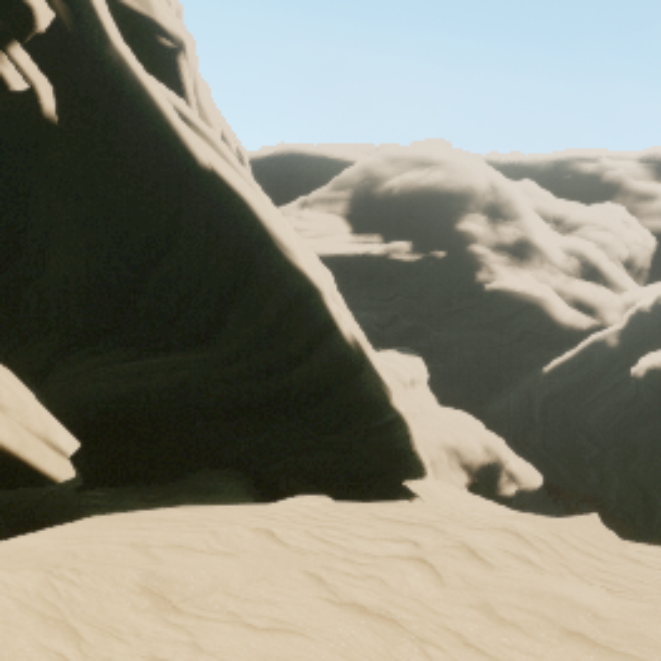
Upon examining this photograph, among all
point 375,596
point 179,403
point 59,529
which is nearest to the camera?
point 375,596

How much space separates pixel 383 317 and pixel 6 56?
59.7 m

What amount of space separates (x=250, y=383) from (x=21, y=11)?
8.29 meters

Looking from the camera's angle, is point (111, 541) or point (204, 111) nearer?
point (111, 541)

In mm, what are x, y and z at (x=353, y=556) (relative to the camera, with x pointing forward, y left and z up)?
(6571, -225, -1630)

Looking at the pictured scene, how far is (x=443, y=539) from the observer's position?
722 cm

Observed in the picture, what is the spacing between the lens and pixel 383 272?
204ft

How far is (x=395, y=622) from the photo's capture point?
5.47 metres

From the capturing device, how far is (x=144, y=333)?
14.3m

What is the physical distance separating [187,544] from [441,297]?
61.0 meters

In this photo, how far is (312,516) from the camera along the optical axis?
24.7ft

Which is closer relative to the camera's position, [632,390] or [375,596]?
[375,596]

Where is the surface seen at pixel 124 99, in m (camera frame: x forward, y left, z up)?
(12.52, 3.16, 3.66)

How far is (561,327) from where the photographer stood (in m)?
69.2

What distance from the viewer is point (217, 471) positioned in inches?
687

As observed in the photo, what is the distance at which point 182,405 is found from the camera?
56.5ft

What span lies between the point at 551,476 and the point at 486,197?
23641 mm

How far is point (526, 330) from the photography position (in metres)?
70.0

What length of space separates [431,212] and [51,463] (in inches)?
2294

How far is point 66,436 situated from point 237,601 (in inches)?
222

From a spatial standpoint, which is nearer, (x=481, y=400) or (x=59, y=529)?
(x=59, y=529)

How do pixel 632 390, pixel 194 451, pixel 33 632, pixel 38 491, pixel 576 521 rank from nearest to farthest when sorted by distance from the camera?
1. pixel 33 632
2. pixel 576 521
3. pixel 38 491
4. pixel 194 451
5. pixel 632 390

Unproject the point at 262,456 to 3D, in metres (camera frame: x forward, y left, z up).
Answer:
(18.71, 1.33, -2.52)
